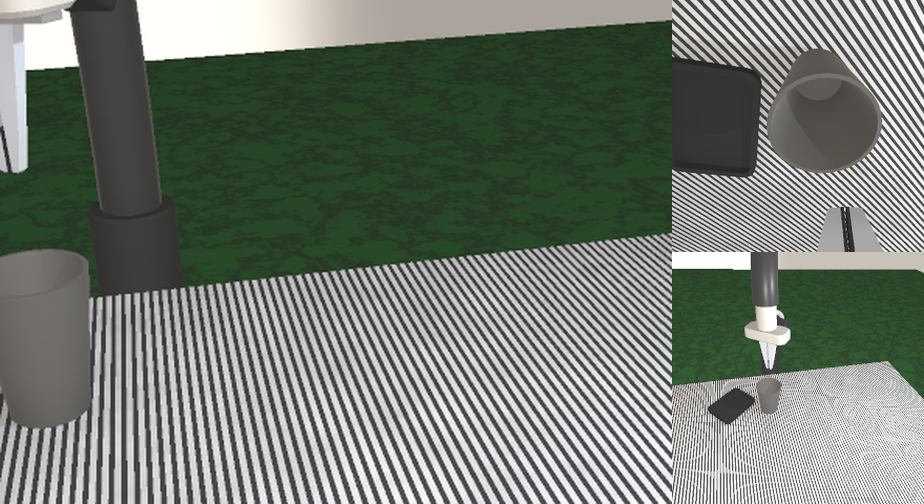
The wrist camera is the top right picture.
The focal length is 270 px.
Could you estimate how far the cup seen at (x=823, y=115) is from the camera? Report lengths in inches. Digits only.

10.5

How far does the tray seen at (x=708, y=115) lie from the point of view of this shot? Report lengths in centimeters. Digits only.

30.4

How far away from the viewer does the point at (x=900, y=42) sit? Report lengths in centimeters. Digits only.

26.0

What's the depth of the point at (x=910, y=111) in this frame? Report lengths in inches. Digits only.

11.8

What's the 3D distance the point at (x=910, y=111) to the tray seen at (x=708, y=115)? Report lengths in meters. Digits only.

0.229

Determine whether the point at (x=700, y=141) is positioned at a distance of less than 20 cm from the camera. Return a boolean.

False

